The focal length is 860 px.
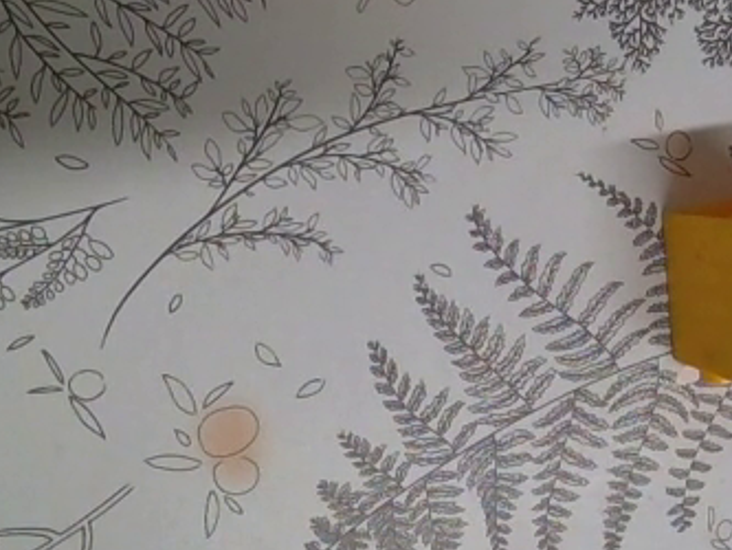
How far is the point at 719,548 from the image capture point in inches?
8.90

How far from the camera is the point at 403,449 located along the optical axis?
0.20 meters

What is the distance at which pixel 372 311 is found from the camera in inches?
7.46

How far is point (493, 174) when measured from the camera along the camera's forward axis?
193mm

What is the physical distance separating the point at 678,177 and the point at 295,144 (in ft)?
0.31

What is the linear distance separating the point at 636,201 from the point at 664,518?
8.4cm

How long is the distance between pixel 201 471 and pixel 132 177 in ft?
0.21

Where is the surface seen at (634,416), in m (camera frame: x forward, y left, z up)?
(0.213, -0.068, -0.036)

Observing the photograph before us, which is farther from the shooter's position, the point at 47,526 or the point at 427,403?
the point at 427,403

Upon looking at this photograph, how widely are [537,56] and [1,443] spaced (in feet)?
0.46

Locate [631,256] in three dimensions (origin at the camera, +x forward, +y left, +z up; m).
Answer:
(0.206, -0.065, 0.005)

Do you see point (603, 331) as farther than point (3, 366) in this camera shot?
Yes

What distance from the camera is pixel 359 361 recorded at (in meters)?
0.19

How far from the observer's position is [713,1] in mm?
204

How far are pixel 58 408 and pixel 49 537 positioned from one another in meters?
0.03

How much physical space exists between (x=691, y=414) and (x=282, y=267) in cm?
11.4

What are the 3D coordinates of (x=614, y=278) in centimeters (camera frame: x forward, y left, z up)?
(20.6, -6.1, -0.1)

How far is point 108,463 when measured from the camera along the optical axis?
0.18 m

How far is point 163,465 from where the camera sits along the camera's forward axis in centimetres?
18.1

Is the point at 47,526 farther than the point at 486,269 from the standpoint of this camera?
No

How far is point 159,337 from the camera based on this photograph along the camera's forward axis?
0.581 ft
